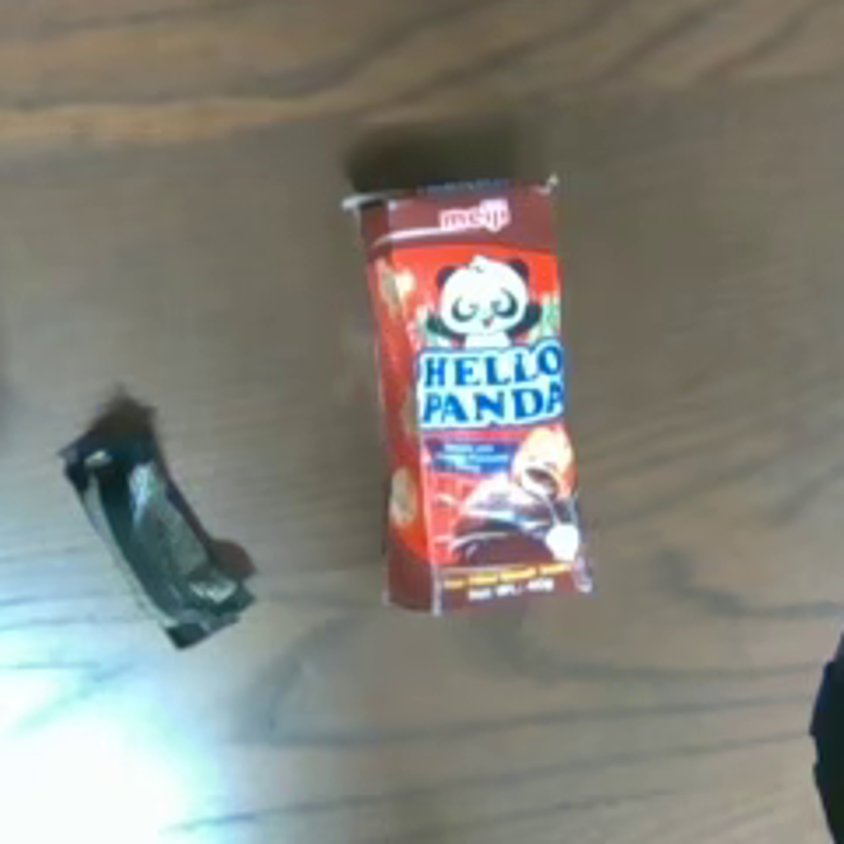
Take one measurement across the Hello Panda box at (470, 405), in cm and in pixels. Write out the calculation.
Actual span ~ 14.2 cm
Edges: (449, 185), (490, 603)
Span in the image = sqrt((490 - 449)**2 + (603 - 185)**2) = 420 px
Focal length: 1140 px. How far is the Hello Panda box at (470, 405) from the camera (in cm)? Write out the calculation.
Distance from the camera = focal length * actual span / span in the image = 1140 * 14.2 / 420 = 38.5 cm
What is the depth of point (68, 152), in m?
0.40
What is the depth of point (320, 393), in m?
0.42
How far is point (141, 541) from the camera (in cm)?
39.1
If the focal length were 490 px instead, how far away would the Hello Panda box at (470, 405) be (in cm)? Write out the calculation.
Distance from the camera = focal length * actual span / span in the image = 490 * 14.2 / 420 = 16.6 cm
